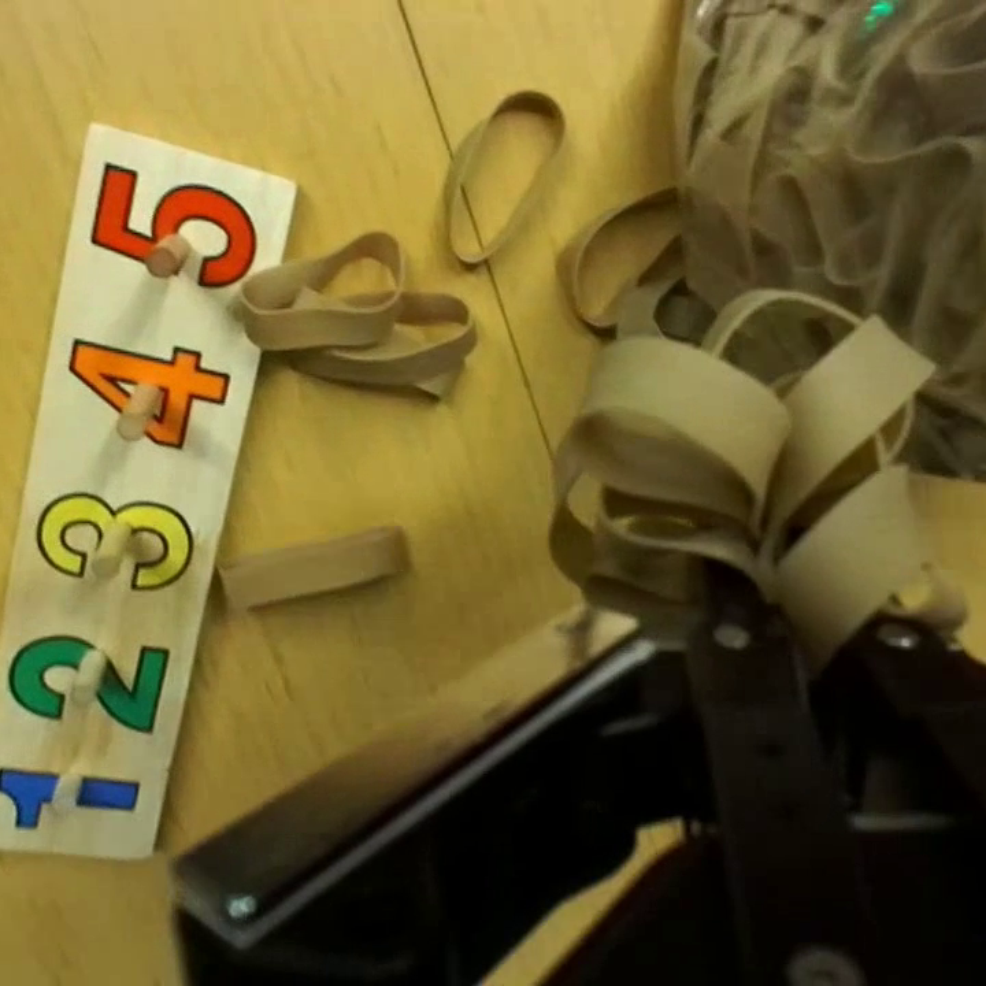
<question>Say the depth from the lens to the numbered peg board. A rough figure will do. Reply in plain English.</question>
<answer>The camera's distance to the numbered peg board comes out to 28 cm.</answer>
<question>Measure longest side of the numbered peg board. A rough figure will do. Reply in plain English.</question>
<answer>Measured along its longest side, the numbered peg board is about 21 cm.</answer>
